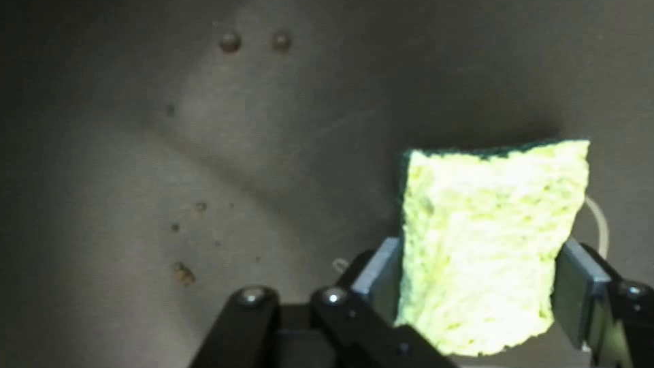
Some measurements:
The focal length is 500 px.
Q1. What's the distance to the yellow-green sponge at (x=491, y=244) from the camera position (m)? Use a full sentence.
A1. The yellow-green sponge at (x=491, y=244) is at a depth of 0.142 m.

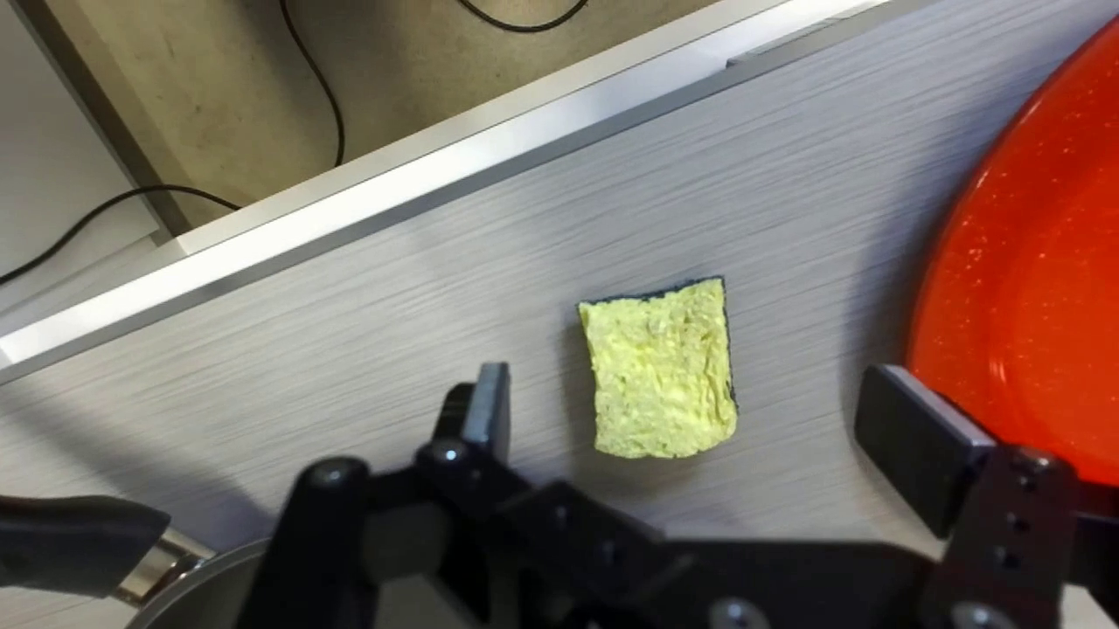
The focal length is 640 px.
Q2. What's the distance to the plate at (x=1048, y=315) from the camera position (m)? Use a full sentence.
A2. The plate at (x=1048, y=315) is at a depth of 0.236 m.

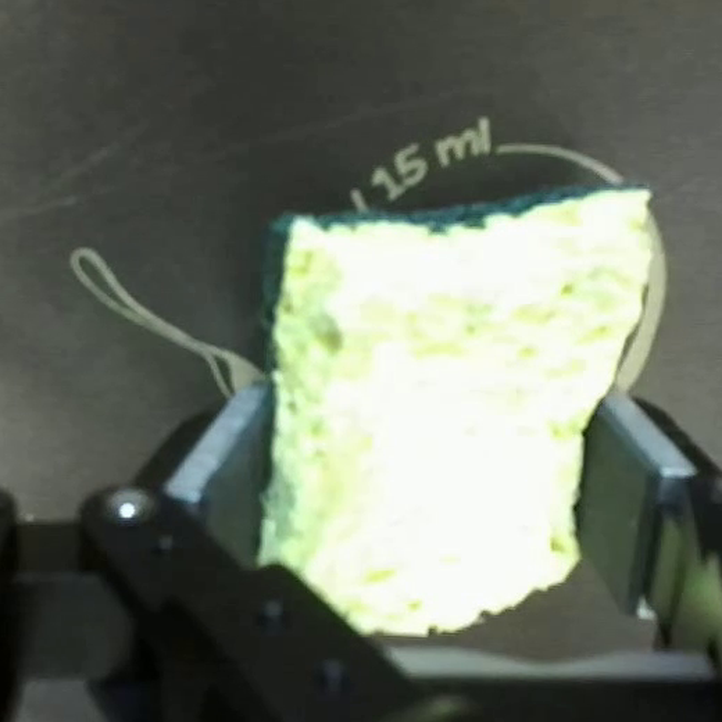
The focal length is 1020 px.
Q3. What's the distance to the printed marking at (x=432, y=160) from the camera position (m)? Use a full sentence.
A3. The printed marking at (x=432, y=160) is at a depth of 0.147 m.

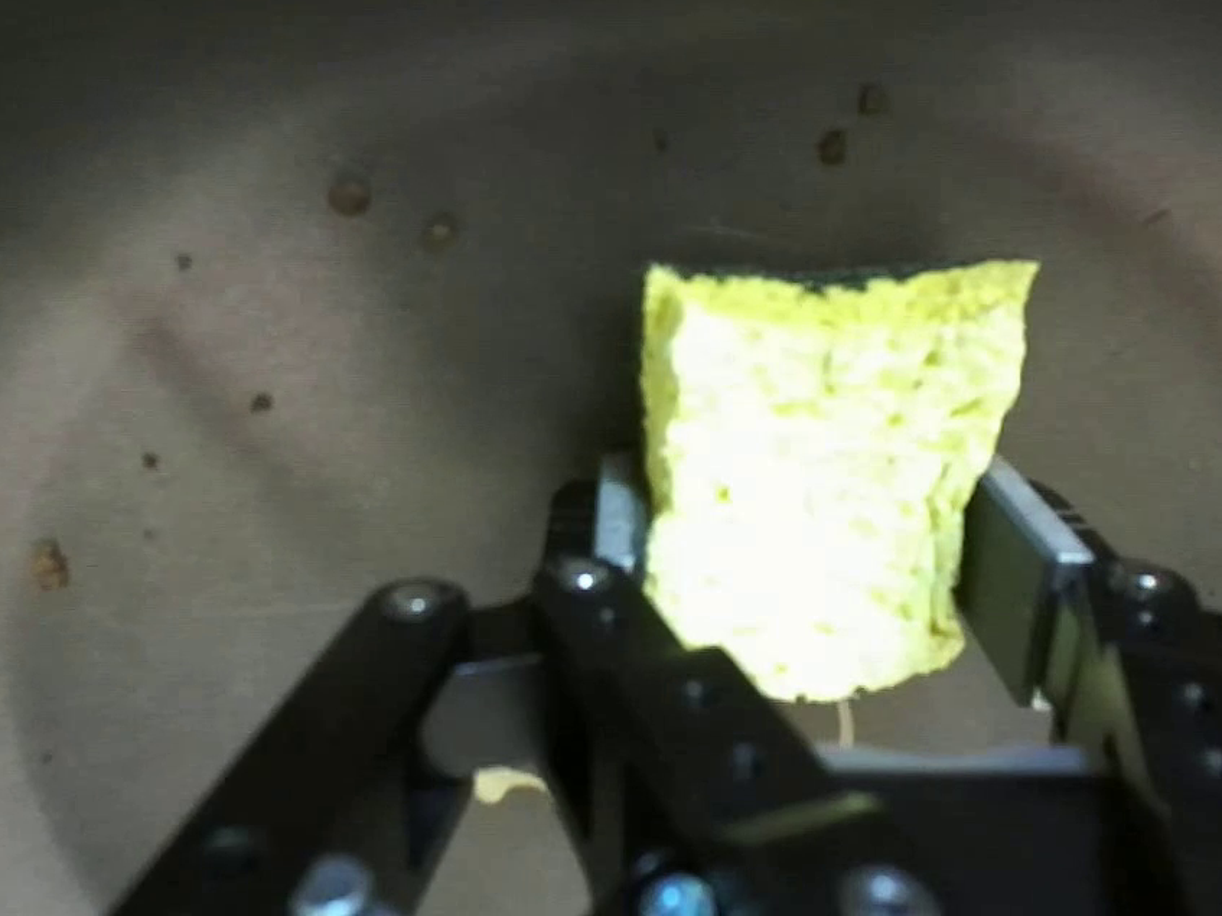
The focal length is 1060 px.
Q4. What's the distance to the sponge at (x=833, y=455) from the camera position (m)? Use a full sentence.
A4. The sponge at (x=833, y=455) is at a depth of 0.140 m.

